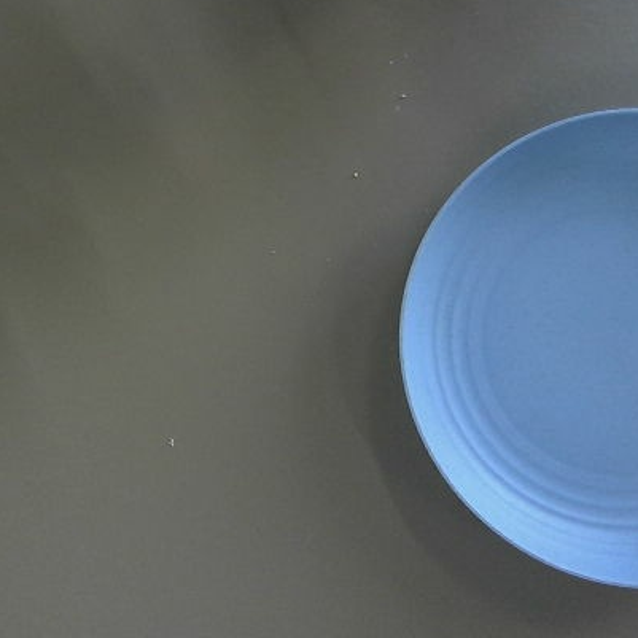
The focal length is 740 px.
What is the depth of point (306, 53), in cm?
40.2
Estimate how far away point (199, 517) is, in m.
0.389
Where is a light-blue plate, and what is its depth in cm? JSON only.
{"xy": [568, 304], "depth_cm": 37.6}
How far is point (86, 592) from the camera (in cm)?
39.1
